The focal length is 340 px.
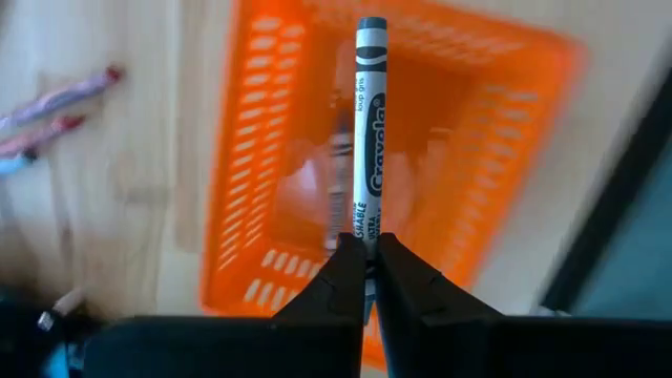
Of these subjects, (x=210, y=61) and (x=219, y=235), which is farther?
(x=210, y=61)

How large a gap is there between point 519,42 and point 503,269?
0.135m

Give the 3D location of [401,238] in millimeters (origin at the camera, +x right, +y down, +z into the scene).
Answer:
(37, 27, 196)

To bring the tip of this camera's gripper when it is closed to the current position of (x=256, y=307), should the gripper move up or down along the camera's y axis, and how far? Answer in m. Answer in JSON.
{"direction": "down", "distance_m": 0.039}

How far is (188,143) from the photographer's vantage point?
19.8cm

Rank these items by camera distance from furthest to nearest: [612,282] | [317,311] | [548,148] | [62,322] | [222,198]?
[62,322], [612,282], [548,148], [222,198], [317,311]

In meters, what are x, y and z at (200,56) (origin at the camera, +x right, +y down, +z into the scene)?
(-0.073, -0.072, 0.179)

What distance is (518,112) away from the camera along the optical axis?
14.2cm

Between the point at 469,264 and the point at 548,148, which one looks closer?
the point at 469,264

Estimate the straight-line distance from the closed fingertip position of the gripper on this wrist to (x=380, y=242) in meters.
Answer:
0.015

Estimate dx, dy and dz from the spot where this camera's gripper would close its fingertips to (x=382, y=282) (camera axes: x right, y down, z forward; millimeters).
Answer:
(1, 3, -26)

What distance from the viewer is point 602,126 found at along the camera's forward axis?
165 millimetres

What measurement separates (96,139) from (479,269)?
0.244 meters

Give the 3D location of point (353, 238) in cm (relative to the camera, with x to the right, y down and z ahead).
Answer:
(0.4, 1.3, 9.8)

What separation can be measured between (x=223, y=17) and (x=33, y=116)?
13.8 centimetres

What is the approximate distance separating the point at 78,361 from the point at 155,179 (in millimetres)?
157

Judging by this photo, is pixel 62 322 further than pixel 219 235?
Yes

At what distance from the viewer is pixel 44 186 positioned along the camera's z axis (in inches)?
8.75

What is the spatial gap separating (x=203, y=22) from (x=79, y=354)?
24.8 centimetres

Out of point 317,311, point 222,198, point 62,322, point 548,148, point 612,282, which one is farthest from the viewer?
point 62,322

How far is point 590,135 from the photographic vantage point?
168 mm

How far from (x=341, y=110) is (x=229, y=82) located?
6.8 centimetres

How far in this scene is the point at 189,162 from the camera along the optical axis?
20.2cm

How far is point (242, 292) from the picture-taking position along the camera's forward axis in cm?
17.6

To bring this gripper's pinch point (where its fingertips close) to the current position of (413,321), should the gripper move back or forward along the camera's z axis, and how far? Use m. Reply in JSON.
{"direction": "back", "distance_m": 0.047}

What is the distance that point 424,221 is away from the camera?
7.52 inches

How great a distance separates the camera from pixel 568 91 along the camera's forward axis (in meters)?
0.162
